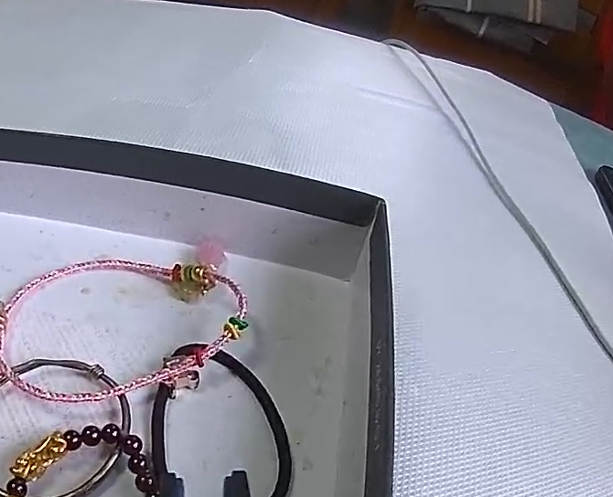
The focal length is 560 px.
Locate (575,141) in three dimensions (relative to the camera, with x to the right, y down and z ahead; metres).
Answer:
(0.217, -0.093, 0.412)

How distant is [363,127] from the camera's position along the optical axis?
32.9 centimetres

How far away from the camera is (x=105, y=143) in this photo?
192 millimetres

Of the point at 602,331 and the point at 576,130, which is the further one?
the point at 576,130

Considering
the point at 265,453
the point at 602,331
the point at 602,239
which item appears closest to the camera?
the point at 265,453

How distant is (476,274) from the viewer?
0.249 metres

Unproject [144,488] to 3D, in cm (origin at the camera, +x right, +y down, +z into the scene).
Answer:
(-4.3, 6.4, 13.7)

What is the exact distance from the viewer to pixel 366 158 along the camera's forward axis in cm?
30.2

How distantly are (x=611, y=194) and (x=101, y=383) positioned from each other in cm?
34.0

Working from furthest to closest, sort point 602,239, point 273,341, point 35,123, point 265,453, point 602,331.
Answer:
point 602,239
point 35,123
point 602,331
point 273,341
point 265,453

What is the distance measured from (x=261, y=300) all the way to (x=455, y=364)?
7.7 centimetres

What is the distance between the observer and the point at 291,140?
30.0cm

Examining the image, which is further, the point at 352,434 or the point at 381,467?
the point at 352,434

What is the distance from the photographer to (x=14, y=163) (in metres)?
0.196

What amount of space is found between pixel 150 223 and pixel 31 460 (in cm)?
10.7

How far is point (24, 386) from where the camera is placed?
149 mm

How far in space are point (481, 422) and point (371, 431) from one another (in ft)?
0.227

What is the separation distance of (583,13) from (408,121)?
2.551ft

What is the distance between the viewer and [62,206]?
207mm

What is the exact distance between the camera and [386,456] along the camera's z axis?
4.82 inches

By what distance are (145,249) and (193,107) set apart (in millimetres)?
128

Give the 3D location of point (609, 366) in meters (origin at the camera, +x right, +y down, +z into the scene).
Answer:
(0.141, 0.046, 0.228)

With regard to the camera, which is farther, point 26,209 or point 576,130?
point 576,130
